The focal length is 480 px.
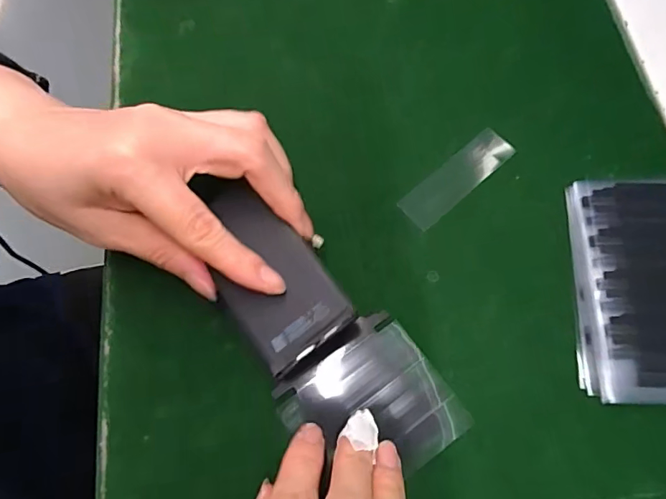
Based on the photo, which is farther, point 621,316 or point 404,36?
point 404,36

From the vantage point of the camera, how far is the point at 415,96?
276 millimetres

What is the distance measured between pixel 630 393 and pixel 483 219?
10.1 cm

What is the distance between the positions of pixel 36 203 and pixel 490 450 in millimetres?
224

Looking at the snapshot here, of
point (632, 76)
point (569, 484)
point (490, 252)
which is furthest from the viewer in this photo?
point (632, 76)

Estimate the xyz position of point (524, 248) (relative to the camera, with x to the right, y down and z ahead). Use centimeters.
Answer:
(9.6, -0.1, 24.0)

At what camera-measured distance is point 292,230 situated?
0.22 m

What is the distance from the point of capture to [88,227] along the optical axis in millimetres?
214

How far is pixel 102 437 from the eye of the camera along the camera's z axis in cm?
22.0

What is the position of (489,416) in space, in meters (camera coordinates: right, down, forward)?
(0.069, 0.074, 0.212)

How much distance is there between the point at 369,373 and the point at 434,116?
0.483 feet

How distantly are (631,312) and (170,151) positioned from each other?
211 mm

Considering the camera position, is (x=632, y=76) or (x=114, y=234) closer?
(x=114, y=234)

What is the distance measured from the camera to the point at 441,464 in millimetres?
206

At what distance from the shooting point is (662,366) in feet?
0.67

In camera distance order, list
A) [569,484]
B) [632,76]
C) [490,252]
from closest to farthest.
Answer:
1. [569,484]
2. [490,252]
3. [632,76]

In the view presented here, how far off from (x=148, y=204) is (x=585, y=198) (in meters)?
0.20

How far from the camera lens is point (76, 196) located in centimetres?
20.1

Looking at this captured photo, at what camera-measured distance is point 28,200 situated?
0.21 metres

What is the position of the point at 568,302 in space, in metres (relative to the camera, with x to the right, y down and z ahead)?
(0.113, 0.026, 0.228)

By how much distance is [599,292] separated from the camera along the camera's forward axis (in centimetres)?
21.8

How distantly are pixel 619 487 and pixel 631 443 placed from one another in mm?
19
